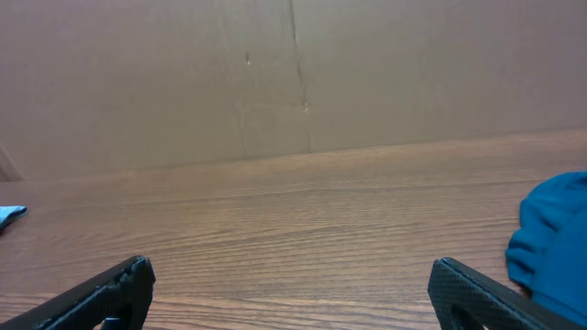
Q1. I need to center on the fabric at (547, 247). Shift left or right? Reply in plain English.
A1. Right.

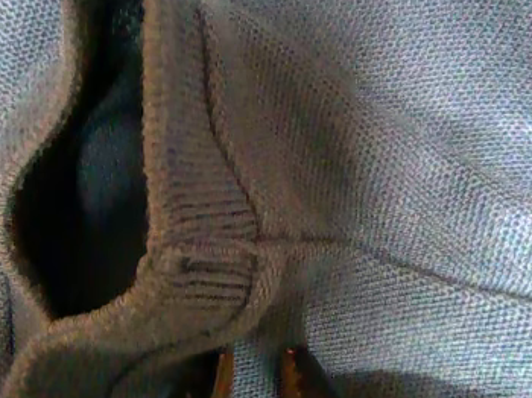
Q2. I need to center on the fabric at (443, 90). Shift left or right? Reply in plain English.
A2. Right.

